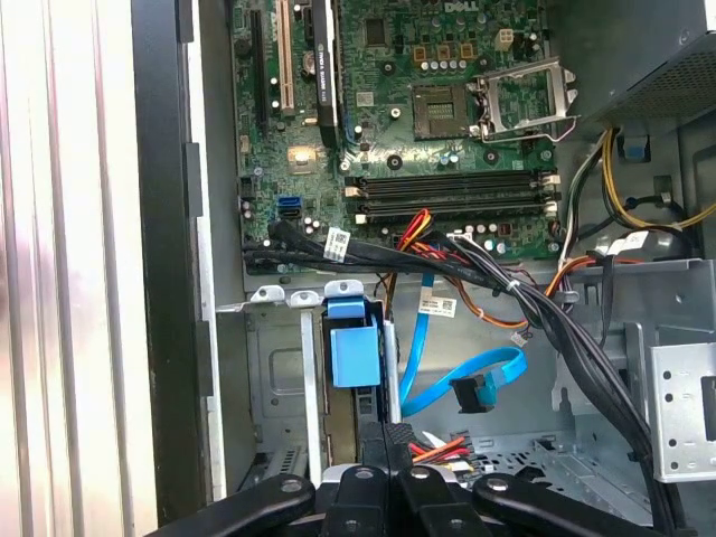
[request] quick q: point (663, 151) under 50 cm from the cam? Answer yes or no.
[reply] Yes.
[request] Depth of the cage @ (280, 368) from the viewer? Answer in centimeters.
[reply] Approx. 35.0 cm.
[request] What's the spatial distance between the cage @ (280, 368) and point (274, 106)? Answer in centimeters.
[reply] Approx. 20.0 cm.
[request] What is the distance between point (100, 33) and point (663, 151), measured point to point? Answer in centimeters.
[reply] Approx. 46.8 cm.
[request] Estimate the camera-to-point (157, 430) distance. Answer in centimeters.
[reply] Approx. 17.9 cm.
